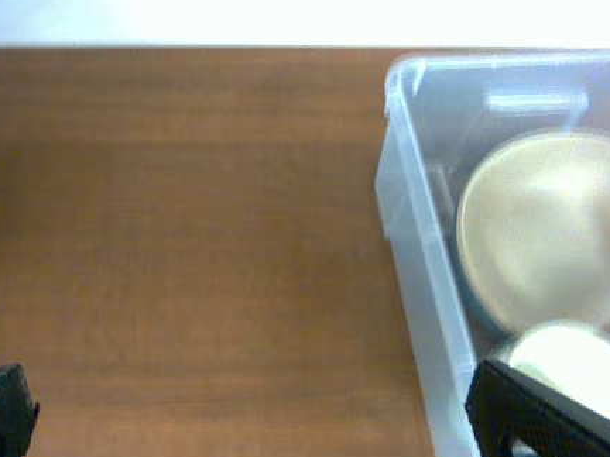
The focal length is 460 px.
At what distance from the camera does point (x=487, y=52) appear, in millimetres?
Close to 583 mm.
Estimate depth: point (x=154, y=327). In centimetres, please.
It's about 39.0 cm away.
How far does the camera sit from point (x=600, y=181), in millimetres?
It's about 427 mm away.
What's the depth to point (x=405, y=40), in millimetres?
That's 570 mm.
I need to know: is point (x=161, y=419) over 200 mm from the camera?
Yes
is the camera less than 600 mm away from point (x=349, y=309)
Yes
